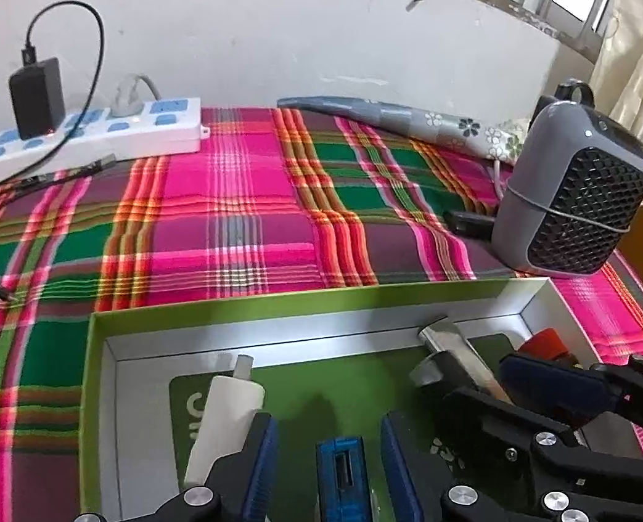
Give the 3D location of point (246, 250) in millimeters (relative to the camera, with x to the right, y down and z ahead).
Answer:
(-43, -7, 217)

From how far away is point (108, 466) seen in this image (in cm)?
10.8

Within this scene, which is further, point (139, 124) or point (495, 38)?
point (495, 38)

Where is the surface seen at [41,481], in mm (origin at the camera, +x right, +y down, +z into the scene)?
(-117, 83, 104)

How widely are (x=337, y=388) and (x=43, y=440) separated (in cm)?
13.7

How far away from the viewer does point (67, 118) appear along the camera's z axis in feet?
0.941

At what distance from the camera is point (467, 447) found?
0.491 ft

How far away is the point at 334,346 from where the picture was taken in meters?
0.177

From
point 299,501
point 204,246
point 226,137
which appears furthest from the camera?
point 226,137

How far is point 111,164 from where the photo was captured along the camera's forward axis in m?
0.270

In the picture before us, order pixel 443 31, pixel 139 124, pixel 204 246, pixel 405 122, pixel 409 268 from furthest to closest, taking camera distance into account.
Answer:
1. pixel 443 31
2. pixel 405 122
3. pixel 139 124
4. pixel 409 268
5. pixel 204 246

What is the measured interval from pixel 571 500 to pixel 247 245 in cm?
19.8

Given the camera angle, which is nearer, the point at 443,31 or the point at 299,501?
the point at 299,501

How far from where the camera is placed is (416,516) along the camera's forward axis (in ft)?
0.217

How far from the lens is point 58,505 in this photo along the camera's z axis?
100 millimetres

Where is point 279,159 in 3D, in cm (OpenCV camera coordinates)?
(-3.5, -8.6, 31.1)

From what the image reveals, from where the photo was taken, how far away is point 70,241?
20.3 centimetres

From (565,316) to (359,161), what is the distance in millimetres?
219

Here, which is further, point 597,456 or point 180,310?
point 180,310

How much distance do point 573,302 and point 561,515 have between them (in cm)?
24.0

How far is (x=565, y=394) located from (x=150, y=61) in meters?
0.527

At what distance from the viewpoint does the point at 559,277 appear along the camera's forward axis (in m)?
0.254

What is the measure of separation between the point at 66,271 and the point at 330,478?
0.182 meters
